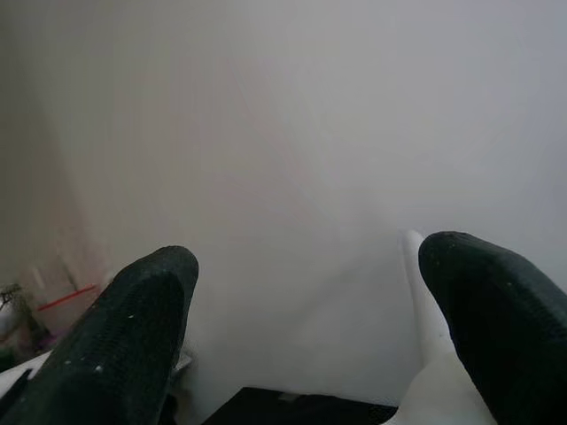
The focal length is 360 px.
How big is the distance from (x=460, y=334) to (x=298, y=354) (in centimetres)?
87.8

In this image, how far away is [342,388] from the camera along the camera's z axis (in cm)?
84.9

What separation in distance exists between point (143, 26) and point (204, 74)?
22.9cm

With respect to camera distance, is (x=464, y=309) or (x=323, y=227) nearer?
(x=464, y=309)

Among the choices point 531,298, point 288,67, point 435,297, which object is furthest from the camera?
point 288,67

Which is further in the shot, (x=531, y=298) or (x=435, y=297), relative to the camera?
(x=435, y=297)

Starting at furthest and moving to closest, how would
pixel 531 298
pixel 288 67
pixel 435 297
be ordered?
1. pixel 288 67
2. pixel 435 297
3. pixel 531 298

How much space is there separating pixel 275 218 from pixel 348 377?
1.326ft

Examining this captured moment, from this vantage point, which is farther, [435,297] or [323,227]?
[323,227]

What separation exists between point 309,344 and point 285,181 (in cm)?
39.8

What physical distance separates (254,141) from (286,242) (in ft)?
0.815

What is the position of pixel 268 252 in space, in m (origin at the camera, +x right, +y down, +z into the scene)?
(-0.047, 0.100, 0.882)

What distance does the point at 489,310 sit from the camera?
71 millimetres

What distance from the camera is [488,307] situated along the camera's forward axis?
0.072m

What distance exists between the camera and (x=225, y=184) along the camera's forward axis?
907 millimetres

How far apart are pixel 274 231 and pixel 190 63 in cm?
46.5

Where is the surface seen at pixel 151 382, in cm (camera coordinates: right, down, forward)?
(-2.6, 3.2, 6.8)

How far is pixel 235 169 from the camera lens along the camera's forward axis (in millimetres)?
886

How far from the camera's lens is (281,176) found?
0.835 m

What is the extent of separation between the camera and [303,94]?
79.1cm

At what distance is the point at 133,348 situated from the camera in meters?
0.067

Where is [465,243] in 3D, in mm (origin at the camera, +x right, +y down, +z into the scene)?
(42, 7, 86)

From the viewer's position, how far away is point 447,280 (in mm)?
87
